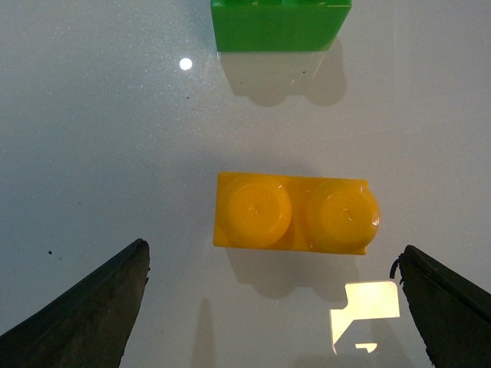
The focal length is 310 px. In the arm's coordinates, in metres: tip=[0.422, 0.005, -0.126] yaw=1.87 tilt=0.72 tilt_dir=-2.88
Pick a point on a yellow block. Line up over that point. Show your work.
Yellow block: pixel (295, 213)
Where the gripper would land: (271, 252)
Error right in the image ≈ 0.011 m
Error up in the image ≈ 0.014 m
Image right, in the arm's axes = (cos(yaw), sin(yaw)) = (cos(1.87), sin(1.87)) = (-0.295, 0.956)
Image up, in the arm's axes = (-sin(yaw), cos(yaw)) = (-0.956, -0.295)
Move = error right × image right + error up × image up = 0.011 × (-0.295, 0.956) + 0.014 × (-0.956, -0.295) = (-0.017, 0.006) m
New position = tip + move = (0.422, 0.005) + (-0.017, 0.006) = (0.405, 0.011) m
Distance to move = √((-0.017)² + 0.006²) = 0.018 m
Lined up to begin with (within 0.02 m)? 0.018 < 0.02, so yes
